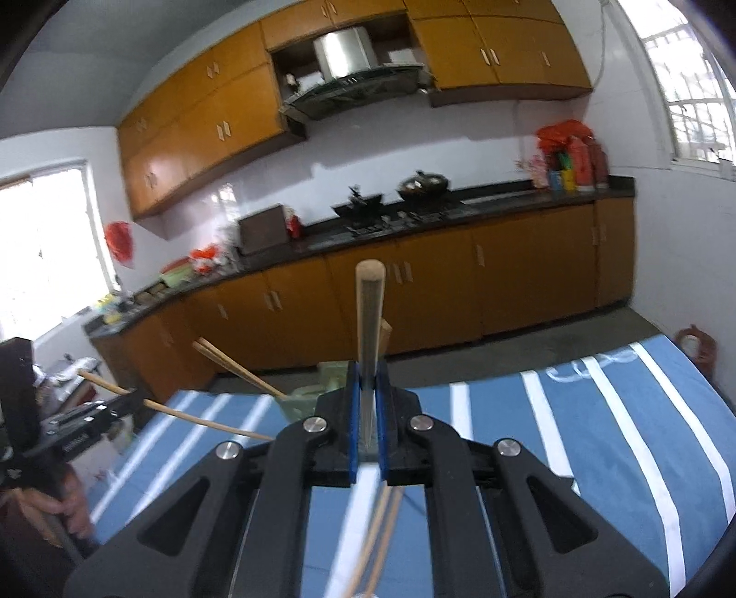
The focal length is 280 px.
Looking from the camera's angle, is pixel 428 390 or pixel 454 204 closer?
pixel 428 390

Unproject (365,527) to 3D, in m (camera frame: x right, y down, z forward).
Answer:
(-0.002, 0.276, 0.261)

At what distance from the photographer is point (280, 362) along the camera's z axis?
1774mm

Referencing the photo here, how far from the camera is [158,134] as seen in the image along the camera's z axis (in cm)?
143.3

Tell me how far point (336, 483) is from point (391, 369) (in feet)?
5.208

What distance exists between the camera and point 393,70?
1135 mm

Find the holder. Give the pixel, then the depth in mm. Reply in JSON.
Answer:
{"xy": [306, 398], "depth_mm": 318}

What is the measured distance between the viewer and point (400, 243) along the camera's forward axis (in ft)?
4.545

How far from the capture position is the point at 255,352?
1768mm

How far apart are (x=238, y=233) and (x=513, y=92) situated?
2.224 meters

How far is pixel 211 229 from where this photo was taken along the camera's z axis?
208.5cm

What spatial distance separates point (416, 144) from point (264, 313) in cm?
146.9

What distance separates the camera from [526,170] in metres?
1.603

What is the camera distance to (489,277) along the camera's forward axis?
1387 millimetres

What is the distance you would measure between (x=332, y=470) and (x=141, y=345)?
1831 millimetres

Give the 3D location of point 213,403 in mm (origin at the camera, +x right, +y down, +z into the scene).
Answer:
(-368, 248, 576)

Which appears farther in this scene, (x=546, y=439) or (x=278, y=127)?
(x=278, y=127)
